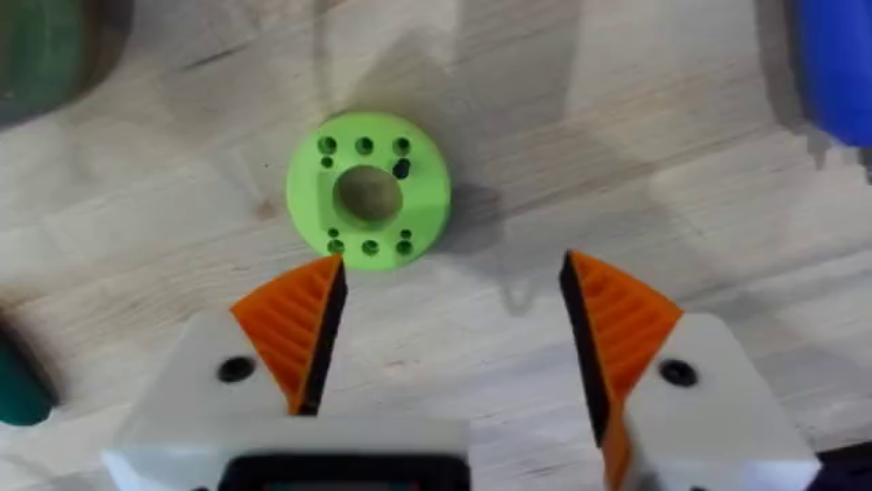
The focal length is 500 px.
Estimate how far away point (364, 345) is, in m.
0.327
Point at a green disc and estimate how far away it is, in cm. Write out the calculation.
Position in the image: (368, 172)
Opposite edges: (286, 191), (450, 191)
Apparent size = 450 - 286 = 164 px
Actual size ≈ 8.7 cm
Depth = focal length * actual size / apparent size = 500 * 8.7 / 164 = 26.5 cm
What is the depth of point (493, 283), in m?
0.306
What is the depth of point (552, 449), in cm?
35.9
